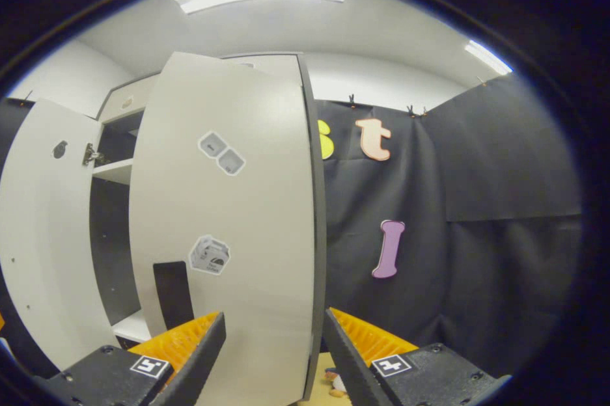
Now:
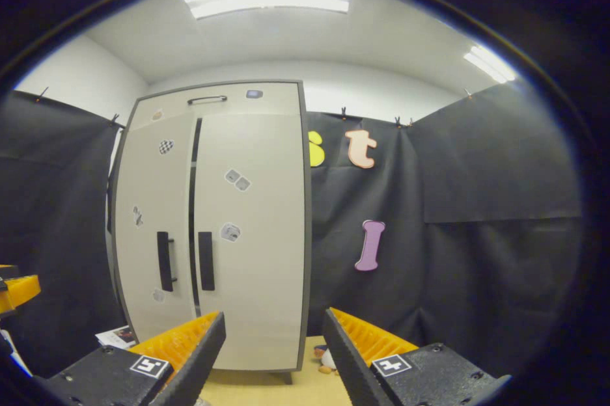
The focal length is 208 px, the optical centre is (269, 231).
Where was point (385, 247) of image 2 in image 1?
[405, 250]
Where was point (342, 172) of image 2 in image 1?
[355, 166]
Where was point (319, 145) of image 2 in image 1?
[328, 135]
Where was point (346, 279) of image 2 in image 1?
[362, 288]
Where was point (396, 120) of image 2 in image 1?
[409, 109]
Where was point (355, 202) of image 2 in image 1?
[371, 199]
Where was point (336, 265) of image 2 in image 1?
[352, 272]
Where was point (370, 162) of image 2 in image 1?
[385, 154]
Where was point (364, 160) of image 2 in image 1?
[378, 151]
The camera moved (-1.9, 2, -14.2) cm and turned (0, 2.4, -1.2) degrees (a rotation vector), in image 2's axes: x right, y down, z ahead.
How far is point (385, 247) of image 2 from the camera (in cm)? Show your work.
In image 1: (405, 250)
Lens distortion: too large to triangulate
Depth by eye ≈ 101.1 cm
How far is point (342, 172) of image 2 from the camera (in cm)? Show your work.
In image 1: (355, 166)
Lens distortion: too large to triangulate
Depth by eye ≈ 102.2 cm
